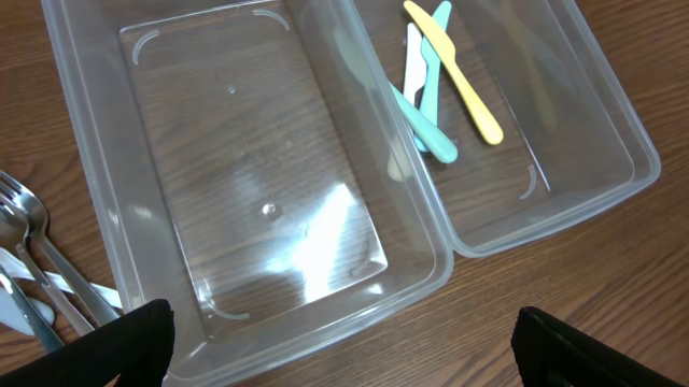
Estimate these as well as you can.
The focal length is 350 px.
fingertip-to-yellow knife distance ... 30.1 cm
fingertips → the pale blue utensil at (444, 149) ... 25.6 cm
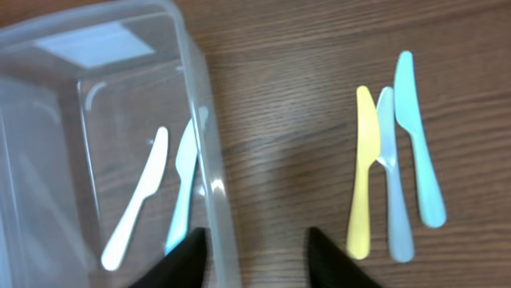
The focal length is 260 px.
fingertip-to-yellow knife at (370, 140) distance ... 20.9 cm
fingertips → the light blue utensil handle at (432, 207) ... 23.9 cm
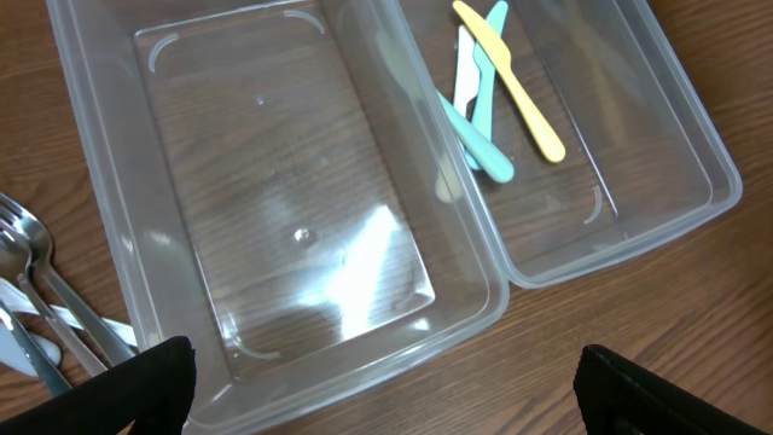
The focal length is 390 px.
fingertip-to-light blue utensil handle at (498, 167) distance ... 26.1 cm
fingertips → the yellow knife ... 30.4 cm
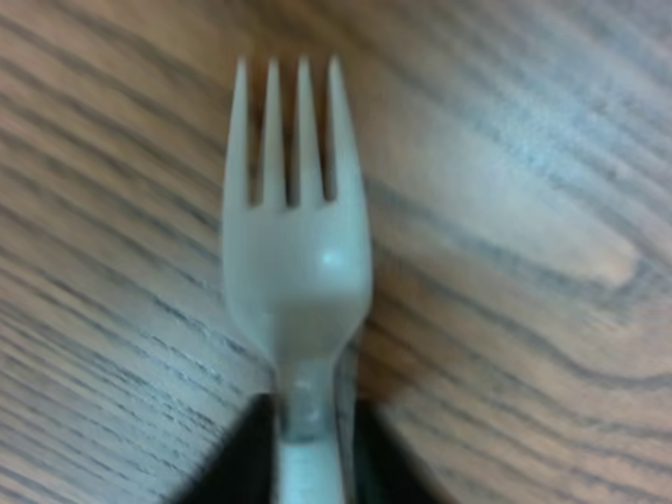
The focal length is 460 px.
fingertip-to-white plastic fork distance ... 3.7 cm
